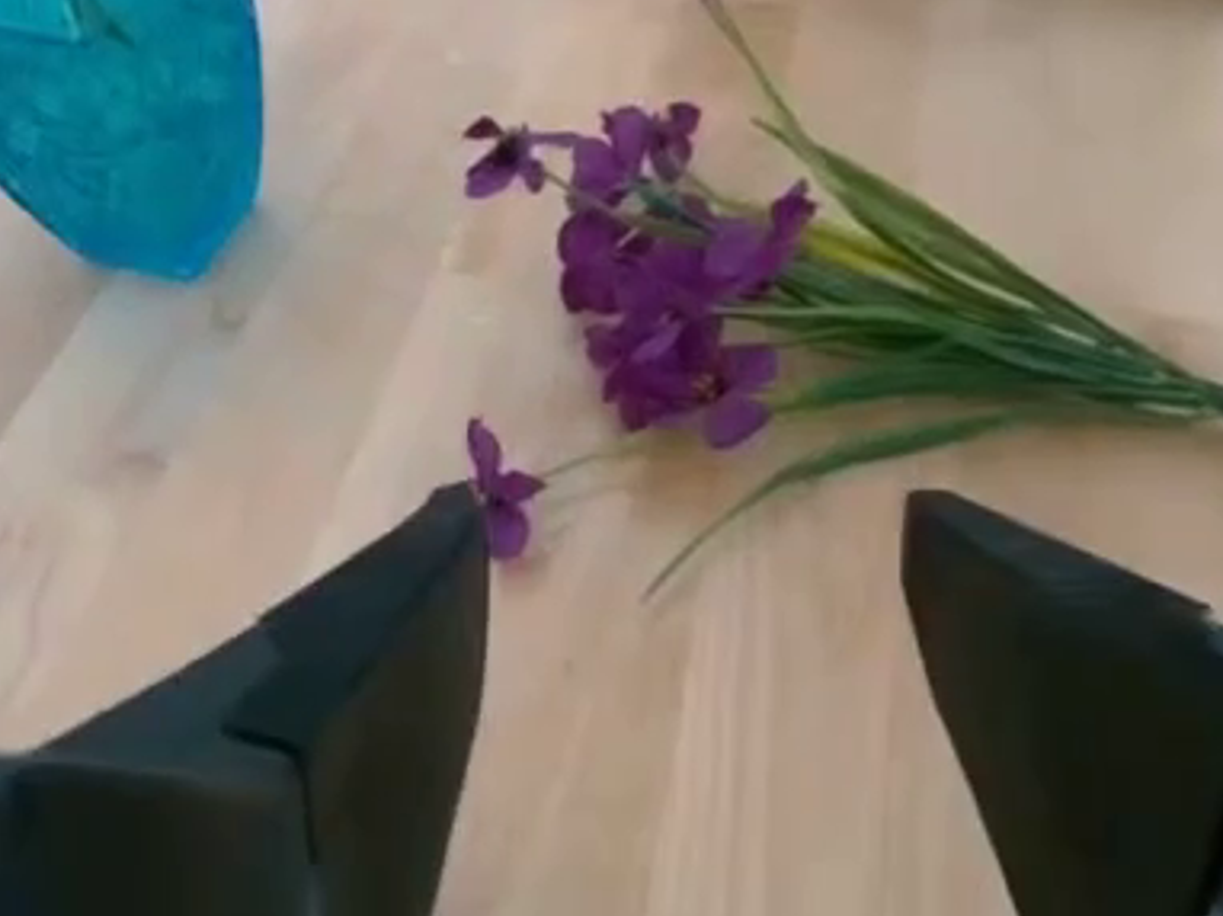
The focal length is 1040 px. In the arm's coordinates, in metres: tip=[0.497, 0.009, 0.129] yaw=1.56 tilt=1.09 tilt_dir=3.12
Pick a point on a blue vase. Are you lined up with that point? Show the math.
Blue vase: at (84, 62)
Spot straight below the gripper: (641, 907)
Gap right in the image ≈ -0.133 m
Gap up in the image ≈ 0.158 m
Image right, in the arm's axes = (cos(yaw), sin(yaw)) = (cos(1.56), sin(1.56)) = (0.011, 1.000)
Image up, in the arm's axes = (-sin(yaw), cos(yaw)) = (-1.000, 0.011)
Move = gap right · image right + gap up · image up = -0.133 · (0.011, 1.000) + 0.158 · (-1.000, 0.011) = (-0.159, -0.131) m
Target = tip + move = (0.497, 0.009) + (-0.159, -0.131) = (0.338, -0.122) m
Length of the move = √((-0.159)² + (-0.131)²) = 0.206 m
Lined up (within 0.02 m)? 0.206 ≥ 0.02, so no
